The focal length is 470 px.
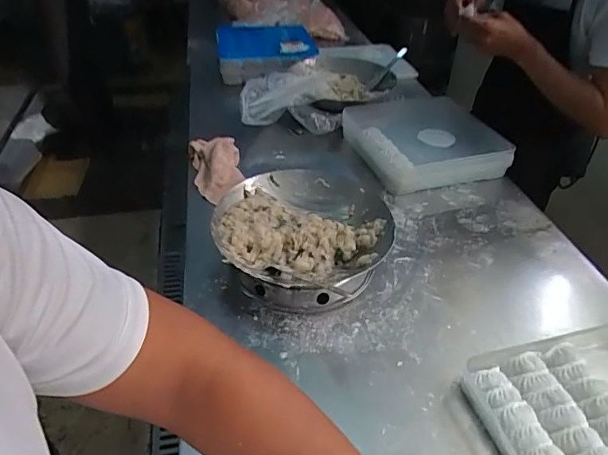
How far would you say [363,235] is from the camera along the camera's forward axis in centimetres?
78.5

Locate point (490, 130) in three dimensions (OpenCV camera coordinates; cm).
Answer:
(47.0, -24.6, 117.3)

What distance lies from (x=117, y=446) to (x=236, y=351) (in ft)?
4.214

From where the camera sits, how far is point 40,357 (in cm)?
26.9

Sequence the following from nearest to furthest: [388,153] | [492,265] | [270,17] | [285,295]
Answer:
[285,295] < [492,265] < [388,153] < [270,17]

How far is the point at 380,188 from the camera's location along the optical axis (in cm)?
100.4

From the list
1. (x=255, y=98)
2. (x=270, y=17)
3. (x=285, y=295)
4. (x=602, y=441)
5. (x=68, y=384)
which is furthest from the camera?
(x=270, y=17)

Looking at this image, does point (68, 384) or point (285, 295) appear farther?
point (285, 295)

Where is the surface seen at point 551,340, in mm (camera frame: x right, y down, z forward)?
(346, 159, 652)

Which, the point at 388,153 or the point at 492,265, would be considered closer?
the point at 492,265

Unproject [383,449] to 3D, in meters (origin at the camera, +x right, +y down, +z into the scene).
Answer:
(0.095, 0.268, 0.560)

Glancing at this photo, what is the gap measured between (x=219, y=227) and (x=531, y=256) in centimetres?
56.0

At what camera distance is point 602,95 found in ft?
3.311

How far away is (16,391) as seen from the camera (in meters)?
0.249

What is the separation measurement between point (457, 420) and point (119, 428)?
1.230 m

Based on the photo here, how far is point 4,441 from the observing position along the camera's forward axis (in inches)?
9.46

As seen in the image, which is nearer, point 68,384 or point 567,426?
point 68,384

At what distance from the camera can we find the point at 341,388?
2.052 feet

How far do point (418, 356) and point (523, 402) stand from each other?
14.3 cm

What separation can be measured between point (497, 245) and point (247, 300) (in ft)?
1.545

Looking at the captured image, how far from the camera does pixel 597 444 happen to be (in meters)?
0.538

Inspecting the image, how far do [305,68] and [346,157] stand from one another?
42.2 centimetres

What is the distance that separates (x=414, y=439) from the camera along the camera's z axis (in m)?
0.571
